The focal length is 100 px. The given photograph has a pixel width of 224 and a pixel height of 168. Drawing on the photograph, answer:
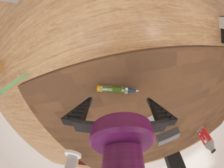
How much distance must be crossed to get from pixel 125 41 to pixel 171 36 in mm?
622

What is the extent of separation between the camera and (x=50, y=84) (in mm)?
203

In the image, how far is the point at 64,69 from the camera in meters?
0.19

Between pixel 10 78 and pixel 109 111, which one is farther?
pixel 10 78

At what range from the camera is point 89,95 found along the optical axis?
0.717 ft

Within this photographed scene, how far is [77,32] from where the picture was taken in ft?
3.05

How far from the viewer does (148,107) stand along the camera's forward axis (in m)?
0.24

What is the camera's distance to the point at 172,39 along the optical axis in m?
0.96

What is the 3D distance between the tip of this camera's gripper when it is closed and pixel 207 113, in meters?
0.50

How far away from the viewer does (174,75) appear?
0.651 ft

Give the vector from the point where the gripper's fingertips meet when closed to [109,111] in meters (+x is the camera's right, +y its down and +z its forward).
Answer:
(-0.022, 0.046, 0.076)

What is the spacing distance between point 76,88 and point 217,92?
55.2 cm

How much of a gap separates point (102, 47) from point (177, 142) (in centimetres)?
109.6

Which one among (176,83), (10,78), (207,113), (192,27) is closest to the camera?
(176,83)

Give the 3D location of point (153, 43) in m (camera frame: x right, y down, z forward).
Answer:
(0.490, -0.486, 0.994)

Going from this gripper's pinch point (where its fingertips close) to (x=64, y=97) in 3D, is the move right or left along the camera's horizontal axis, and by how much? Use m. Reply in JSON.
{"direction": "left", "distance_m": 0.134}

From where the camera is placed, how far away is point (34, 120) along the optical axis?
1.62 metres

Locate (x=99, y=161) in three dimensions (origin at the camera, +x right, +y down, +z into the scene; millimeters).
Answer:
(-72, 455, 432)

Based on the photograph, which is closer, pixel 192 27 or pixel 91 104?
pixel 91 104

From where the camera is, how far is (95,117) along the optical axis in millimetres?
252

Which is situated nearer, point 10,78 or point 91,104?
point 91,104

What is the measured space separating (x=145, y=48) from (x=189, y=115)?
3.058 ft

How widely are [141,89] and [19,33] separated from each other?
1.78 meters

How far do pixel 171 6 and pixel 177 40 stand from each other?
46.8 centimetres

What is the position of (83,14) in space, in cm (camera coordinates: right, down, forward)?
(-31.6, -77.3, 83.5)

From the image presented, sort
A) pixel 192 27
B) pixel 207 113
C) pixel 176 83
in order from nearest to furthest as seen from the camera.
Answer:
1. pixel 176 83
2. pixel 207 113
3. pixel 192 27

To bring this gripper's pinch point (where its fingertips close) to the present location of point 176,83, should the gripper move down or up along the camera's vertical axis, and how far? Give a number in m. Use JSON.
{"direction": "up", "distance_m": 0.028}
